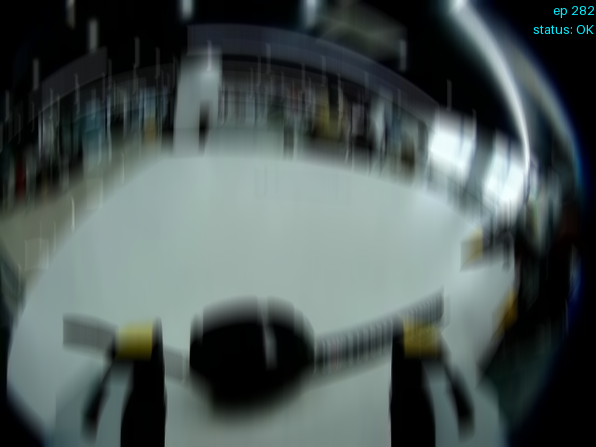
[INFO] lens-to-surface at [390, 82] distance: 142.0 inches
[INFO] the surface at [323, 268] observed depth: 10.8 inches
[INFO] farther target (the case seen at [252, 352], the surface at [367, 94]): The surface at [367, 94]
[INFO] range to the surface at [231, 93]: 200.2 inches
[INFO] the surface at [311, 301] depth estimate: 8.8 inches
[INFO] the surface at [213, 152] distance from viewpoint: 28.9 inches
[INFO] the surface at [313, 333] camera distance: 7.4 inches
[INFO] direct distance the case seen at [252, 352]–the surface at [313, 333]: 4.5 inches
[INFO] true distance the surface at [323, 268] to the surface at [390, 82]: 240.7 inches
